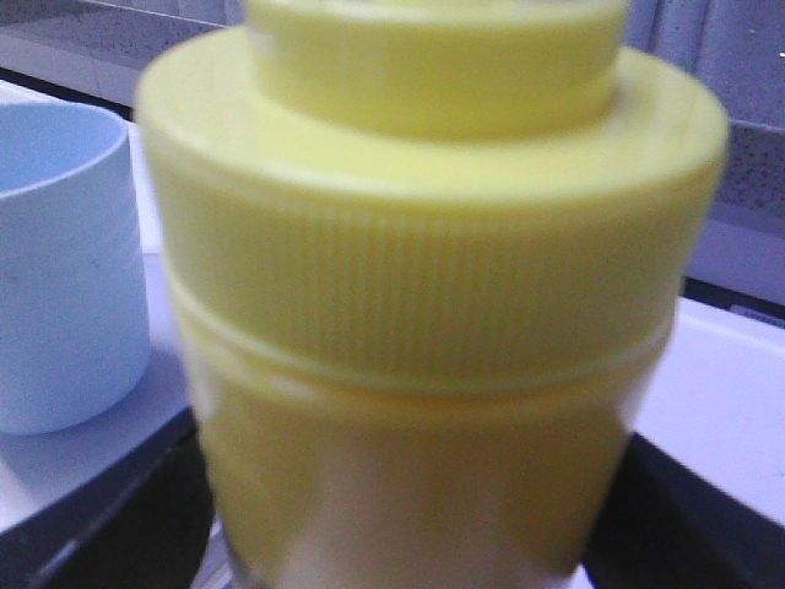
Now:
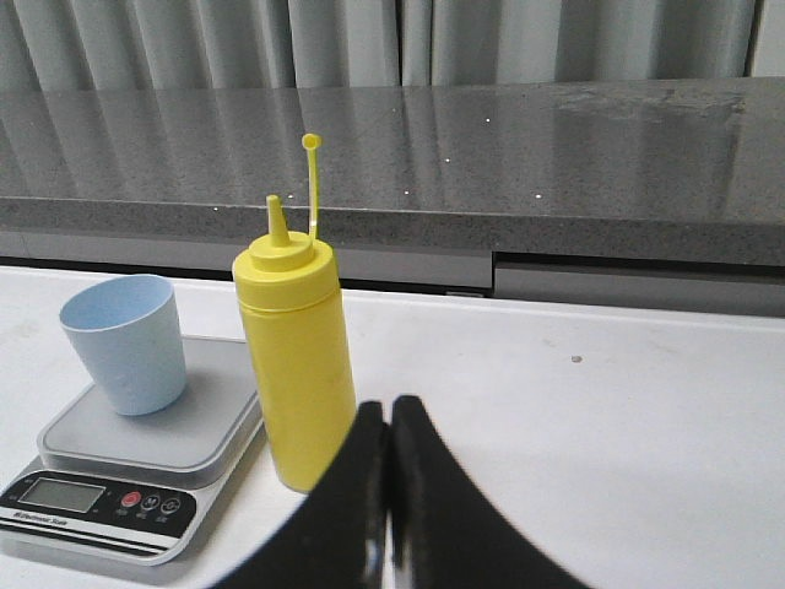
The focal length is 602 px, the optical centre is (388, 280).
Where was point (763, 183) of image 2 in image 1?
out of view
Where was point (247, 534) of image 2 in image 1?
out of view
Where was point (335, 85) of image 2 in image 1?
out of view
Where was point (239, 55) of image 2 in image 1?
out of view
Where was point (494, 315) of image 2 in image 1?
out of view
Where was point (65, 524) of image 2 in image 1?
out of view
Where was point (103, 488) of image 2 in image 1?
out of view
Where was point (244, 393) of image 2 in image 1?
hidden
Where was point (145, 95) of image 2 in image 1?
out of view
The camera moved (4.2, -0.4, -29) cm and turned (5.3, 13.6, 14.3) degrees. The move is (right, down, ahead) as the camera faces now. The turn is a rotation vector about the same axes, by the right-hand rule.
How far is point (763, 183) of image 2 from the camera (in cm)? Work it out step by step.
Match in image 1: out of view, so can't triangulate
Estimated depth ≈ 58.9 cm
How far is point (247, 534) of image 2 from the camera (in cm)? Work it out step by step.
Match in image 1: out of view, so can't triangulate
Estimated depth ≈ 38.9 cm
